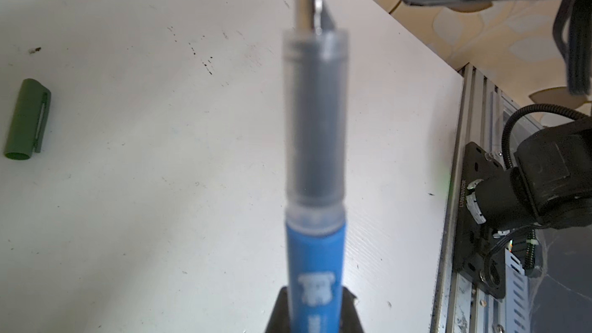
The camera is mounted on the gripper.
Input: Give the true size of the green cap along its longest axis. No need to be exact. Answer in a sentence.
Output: In real life, the green cap is about 6 centimeters long.
